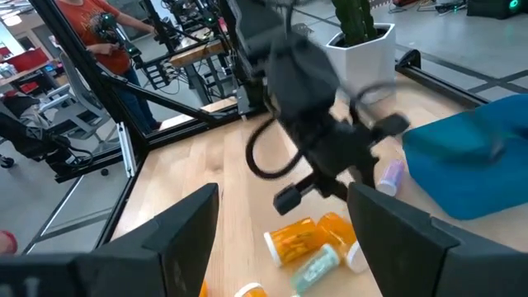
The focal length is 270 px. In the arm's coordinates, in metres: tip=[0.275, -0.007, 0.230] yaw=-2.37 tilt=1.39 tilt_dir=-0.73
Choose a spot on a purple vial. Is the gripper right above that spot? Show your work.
Purple vial: pixel (388, 175)
Where the gripper would land: below the image
Offset right in the image ≈ 0.111 m
Offset up in the image ≈ 0.234 m
Image right, in the arm's axes = (cos(yaw), sin(yaw)) = (cos(-2.37), sin(-2.37)) = (-0.717, -0.697)
Image up, in the arm's axes = (-sin(yaw), cos(yaw)) = (0.697, -0.717)
Move = offset right × image right + offset up × image up = 0.111 × (-0.717, -0.697) + 0.234 × (0.697, -0.717) = (0.084, -0.245) m
New position = tip + move = (0.275, -0.007) + (0.084, -0.245) = (0.359, -0.252) m
Distance to move = √(0.084² + (-0.245)²) = 0.259 m
Lined up (within 0.02 m)? 0.259 ≥ 0.02, so no
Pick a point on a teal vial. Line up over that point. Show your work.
Teal vial: pixel (318, 264)
Where the gripper would land: below the image
Offset right in the image ≈ -0.019 m
Offset up in the image ≈ 0.115 m
Image right, in the arm's axes = (cos(yaw), sin(yaw)) = (cos(-2.37), sin(-2.37)) = (-0.717, -0.697)
Image up, in the arm's axes = (-sin(yaw), cos(yaw)) = (0.697, -0.717)
Move = offset right × image right + offset up × image up = -0.019 × (-0.717, -0.697) + 0.115 × (0.697, -0.717) = (0.094, -0.069) m
New position = tip + move = (0.275, -0.007) + (0.094, -0.069) = (0.369, -0.076) m
Distance to move = √(0.094² + (-0.069)²) = 0.117 m
Lined up to begin with (within 0.02 m)? 0.117 ≥ 0.02, so no
